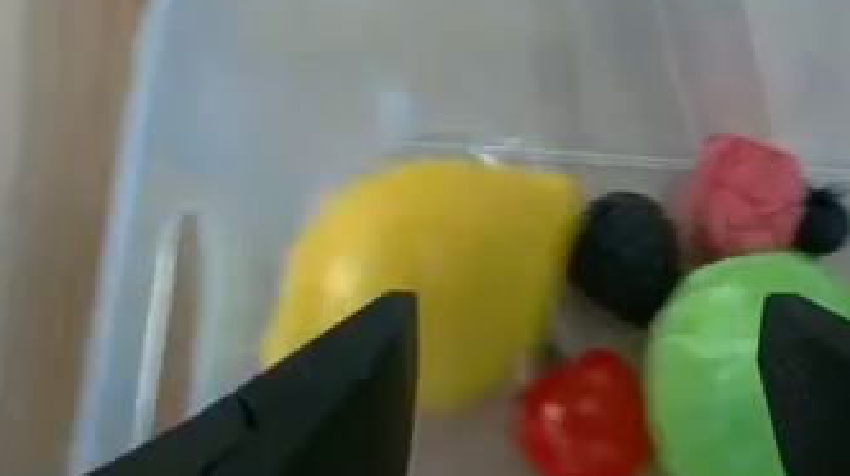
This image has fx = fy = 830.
lateral delta fingertips to the yellow toy lemon at pixel [441, 226]
(in millimeters) A rough figure will do. Answer: 24 mm left
With 29 mm more along my pointing direction, would I still be short of the blackberry at pixel [623, 257]? Answer: Yep
How far vertically does the yellow toy lemon at pixel [441, 226] sit from the gripper's forward line, in the gripper's own frame, in millimeters? A rough figure will do. Answer: 6 mm up
